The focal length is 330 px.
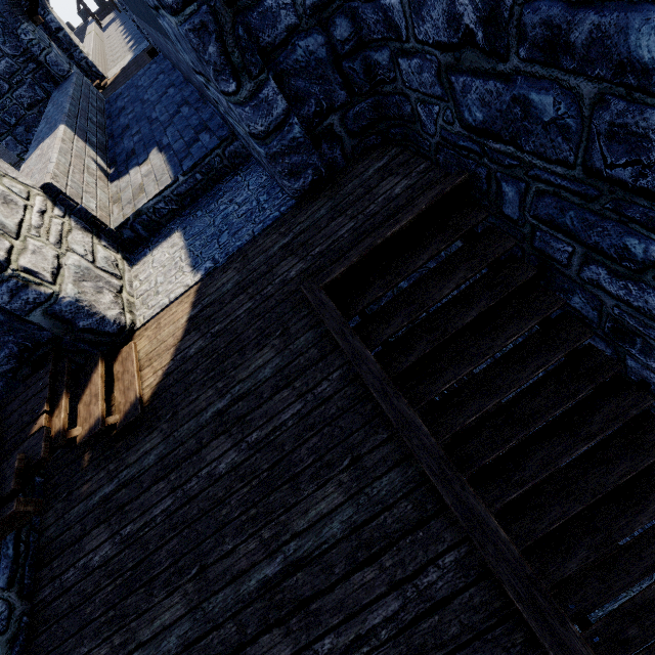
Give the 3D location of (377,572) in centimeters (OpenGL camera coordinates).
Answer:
(32, -156, -209)

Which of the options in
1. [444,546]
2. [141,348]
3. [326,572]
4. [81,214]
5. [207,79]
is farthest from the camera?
[81,214]

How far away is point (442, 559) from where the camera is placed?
1.98 m

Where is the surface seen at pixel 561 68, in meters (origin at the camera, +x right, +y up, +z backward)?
(1.44, 1.60, -2.02)

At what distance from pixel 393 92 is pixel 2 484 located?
17.7ft

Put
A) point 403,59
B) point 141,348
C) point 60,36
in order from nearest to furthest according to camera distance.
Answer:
point 403,59 → point 141,348 → point 60,36

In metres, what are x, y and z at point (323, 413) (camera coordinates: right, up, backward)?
(-0.03, -0.73, -2.77)

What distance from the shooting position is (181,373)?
3.78 meters

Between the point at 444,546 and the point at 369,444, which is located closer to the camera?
the point at 444,546

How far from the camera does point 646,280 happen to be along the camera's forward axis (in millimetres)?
2486

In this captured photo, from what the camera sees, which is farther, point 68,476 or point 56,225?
point 56,225

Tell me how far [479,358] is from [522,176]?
1686mm

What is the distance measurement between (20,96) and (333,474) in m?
15.6

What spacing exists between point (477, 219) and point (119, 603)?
4.76 meters

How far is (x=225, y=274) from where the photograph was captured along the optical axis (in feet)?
14.2

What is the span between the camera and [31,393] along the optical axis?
3.77 m

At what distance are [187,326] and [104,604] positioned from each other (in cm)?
273

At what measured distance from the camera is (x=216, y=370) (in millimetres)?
3555

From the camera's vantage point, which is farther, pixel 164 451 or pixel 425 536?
pixel 164 451

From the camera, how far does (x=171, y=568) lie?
8.82ft

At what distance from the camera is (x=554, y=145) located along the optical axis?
2.42 meters

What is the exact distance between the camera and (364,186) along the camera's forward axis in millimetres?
3951

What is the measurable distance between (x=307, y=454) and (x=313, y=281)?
173cm
